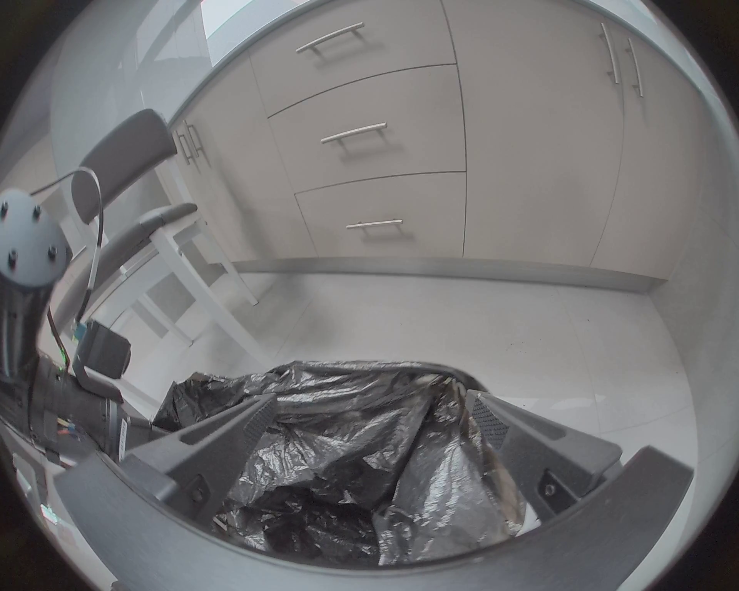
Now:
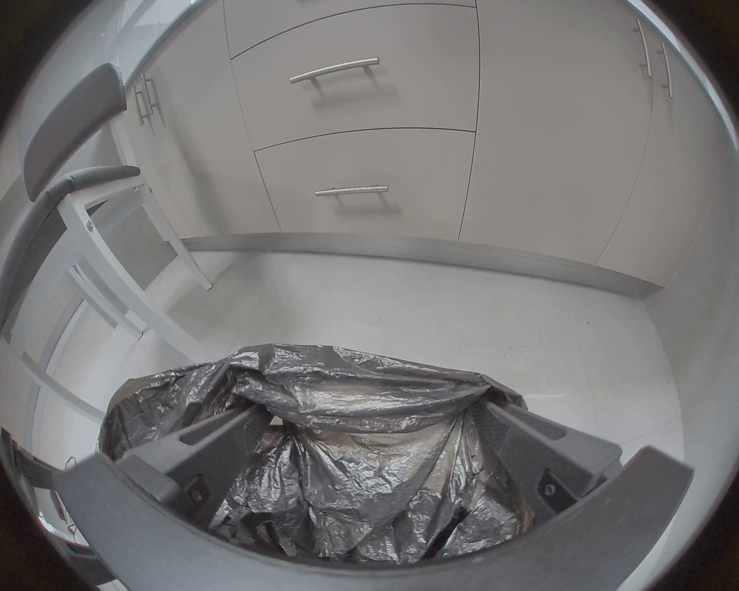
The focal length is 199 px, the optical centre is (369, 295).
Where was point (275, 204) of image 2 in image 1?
[313, 235]
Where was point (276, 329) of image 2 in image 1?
[317, 335]
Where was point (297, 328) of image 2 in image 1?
[334, 333]
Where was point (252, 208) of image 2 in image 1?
[293, 238]
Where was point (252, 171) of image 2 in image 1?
[293, 209]
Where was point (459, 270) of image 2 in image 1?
[468, 282]
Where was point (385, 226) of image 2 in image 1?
[403, 250]
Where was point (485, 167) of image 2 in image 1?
[477, 198]
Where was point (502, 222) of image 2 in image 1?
[497, 240]
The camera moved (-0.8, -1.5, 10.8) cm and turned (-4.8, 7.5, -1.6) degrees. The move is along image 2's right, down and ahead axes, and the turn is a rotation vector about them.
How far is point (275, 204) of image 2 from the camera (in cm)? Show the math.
In image 1: (313, 235)
Lens distortion: too large to triangulate
Depth ≈ 45.1 cm
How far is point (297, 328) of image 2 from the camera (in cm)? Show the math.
In image 1: (334, 333)
Lens distortion: small
Without the rotation = (334, 333) rotated by (4.8, -7.5, 1.6) degrees = (306, 316)
Shift in y = 316 - 328 = -12 px
Pixels from centre = 316 - 295 = 21 px
Depth = (focal length * move down - pixels from centre * move ahead) / shift = (199 * (-1.5) - 21 * 10.8) / (-12) = (-298.5 - 226.8) / (-12) = -525.3 / (-12) = 43.8 cm
